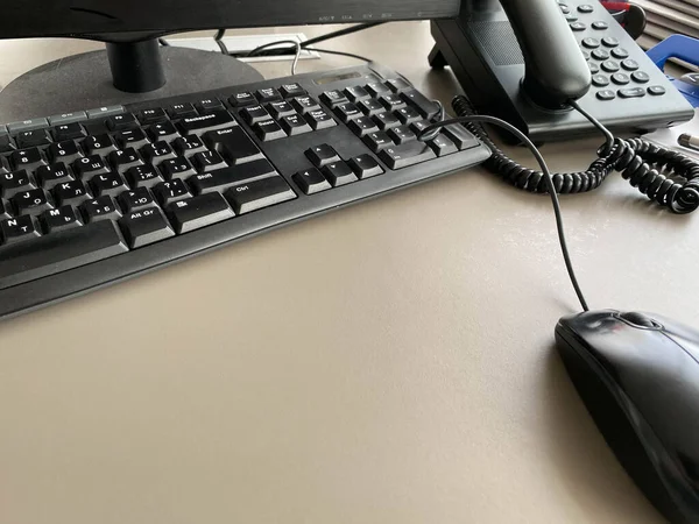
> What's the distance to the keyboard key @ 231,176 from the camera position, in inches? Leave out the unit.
20.0
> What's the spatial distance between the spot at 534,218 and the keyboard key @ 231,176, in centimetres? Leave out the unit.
17.9
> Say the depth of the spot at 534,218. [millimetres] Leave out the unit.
549
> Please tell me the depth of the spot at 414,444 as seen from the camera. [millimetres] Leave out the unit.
417
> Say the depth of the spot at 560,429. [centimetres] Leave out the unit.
43.3
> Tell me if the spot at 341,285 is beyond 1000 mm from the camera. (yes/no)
no
